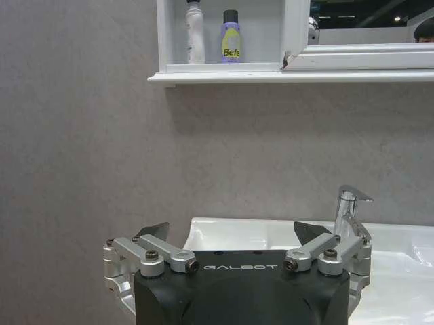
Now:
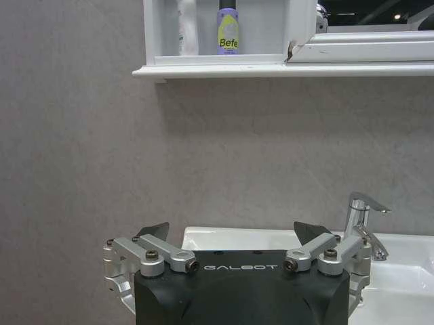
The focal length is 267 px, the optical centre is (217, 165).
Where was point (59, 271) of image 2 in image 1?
[75, 260]
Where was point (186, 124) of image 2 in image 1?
[193, 125]
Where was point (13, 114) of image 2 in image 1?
[36, 115]
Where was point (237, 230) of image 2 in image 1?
[238, 220]
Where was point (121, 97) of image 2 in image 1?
[134, 100]
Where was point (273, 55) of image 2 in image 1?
[271, 64]
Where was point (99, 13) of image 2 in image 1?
[115, 25]
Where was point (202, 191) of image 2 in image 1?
[207, 185]
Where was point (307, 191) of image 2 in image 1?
[302, 185]
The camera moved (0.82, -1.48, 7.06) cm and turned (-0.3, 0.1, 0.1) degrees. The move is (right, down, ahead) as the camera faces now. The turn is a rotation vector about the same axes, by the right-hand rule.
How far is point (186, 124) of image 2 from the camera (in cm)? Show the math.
Same point in image 1: (193, 125)
Lens distortion: small
Corrected for the turn = (193, 125) rotated by (0.3, -0.1, -0.1) degrees = (192, 124)
Shift in x = 192 - 186 = 6 px, too small to triangulate
Depth ≈ 64.8 cm
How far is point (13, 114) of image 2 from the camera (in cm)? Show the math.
Same point in image 1: (36, 115)
Lens distortion: small
Corrected for the turn = (36, 115) rotated by (0.3, -0.1, -0.1) degrees = (35, 114)
Shift in x = 35 - 13 = 22 px
Pixels from centre = 35 - 217 = -182 px
Depth = (focal length × move right - pixels from centre × move ahead) / shift = (267 × 0.82 - (-182) × 7.06) / 22 = (218.94 - (-1284.92)) / 22 = 1503.86 / 22 = 68.4 cm
